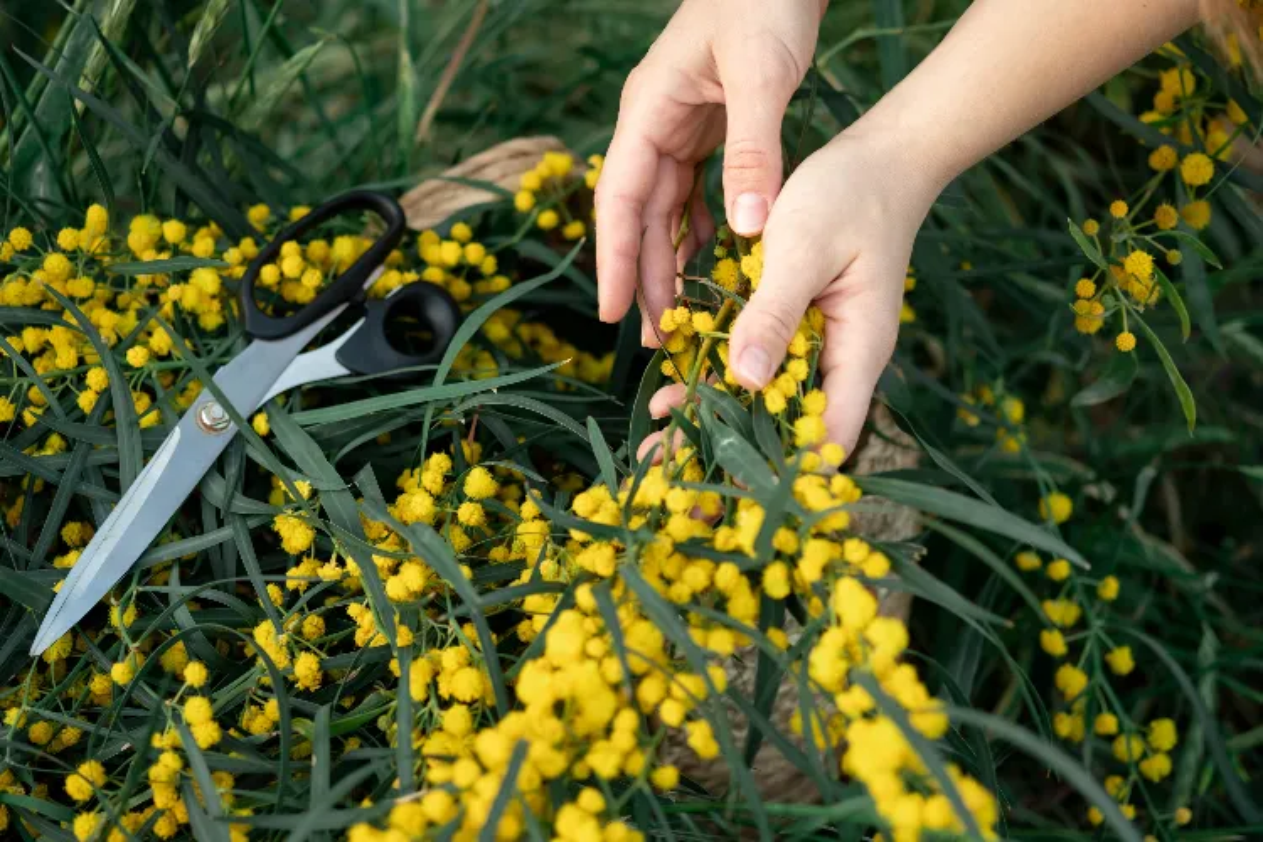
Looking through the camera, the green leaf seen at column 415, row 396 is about 54.2 cm away.
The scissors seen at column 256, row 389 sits 58.5 cm from the camera.
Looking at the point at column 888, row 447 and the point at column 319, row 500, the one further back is the point at column 888, row 447.
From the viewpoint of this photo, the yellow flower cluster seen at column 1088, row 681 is 66.8 cm away.
